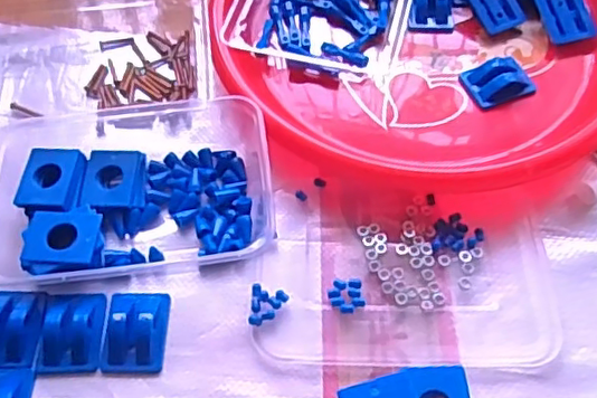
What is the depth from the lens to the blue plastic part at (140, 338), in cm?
37.0
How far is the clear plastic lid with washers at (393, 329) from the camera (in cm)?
38.5
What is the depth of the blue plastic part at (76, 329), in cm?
36.7
